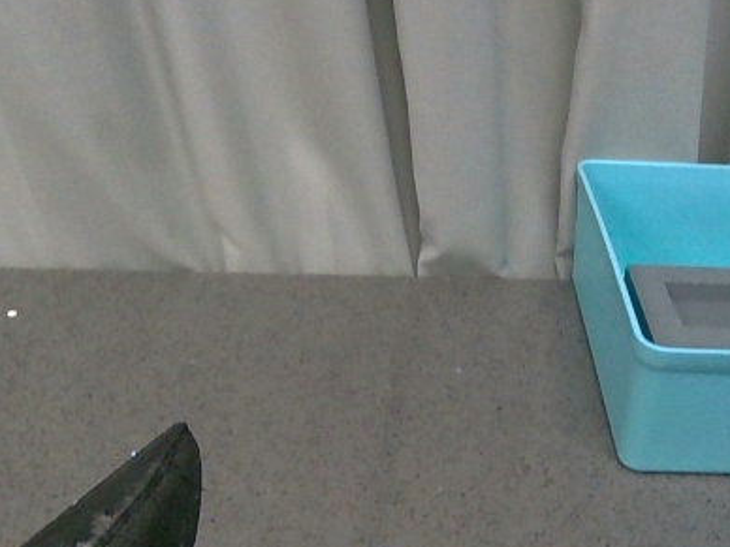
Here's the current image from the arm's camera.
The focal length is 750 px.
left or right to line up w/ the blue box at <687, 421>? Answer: right
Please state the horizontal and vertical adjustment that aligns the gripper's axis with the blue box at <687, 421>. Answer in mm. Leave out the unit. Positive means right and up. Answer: [133, -203]
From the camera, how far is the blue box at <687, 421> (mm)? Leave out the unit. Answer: 421
